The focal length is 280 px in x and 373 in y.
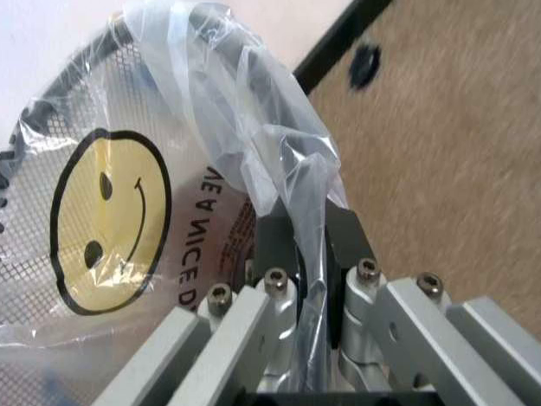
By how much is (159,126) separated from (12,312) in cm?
12.5

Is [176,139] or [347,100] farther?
[347,100]

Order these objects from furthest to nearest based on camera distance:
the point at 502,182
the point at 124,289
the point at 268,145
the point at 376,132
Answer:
the point at 376,132
the point at 502,182
the point at 124,289
the point at 268,145

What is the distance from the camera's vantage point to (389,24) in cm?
42.0

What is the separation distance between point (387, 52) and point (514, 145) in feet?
0.62

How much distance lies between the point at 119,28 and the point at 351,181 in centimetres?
34.6

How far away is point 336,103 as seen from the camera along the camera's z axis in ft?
1.50

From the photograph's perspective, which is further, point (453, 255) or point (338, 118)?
point (338, 118)

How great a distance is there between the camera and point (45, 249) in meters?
0.18

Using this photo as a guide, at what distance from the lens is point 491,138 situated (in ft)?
1.06

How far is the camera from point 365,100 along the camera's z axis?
42.7 cm

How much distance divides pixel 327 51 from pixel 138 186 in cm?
35.1

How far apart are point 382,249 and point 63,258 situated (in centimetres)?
34.9

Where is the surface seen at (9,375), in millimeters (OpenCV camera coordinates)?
(-159, 78, 167)

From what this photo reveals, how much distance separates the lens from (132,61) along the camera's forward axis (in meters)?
0.15

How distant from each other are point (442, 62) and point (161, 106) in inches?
14.52

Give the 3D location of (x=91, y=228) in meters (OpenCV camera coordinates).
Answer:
(-0.123, 0.013, 0.191)

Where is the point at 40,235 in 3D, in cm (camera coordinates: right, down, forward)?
(-14.6, 1.6, 17.5)

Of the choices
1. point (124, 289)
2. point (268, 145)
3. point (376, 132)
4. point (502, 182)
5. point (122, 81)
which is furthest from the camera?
point (376, 132)

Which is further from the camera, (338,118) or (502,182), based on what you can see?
(338,118)

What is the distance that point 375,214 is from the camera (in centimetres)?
39.3

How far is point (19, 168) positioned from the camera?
0.525 feet

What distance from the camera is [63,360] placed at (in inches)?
6.95
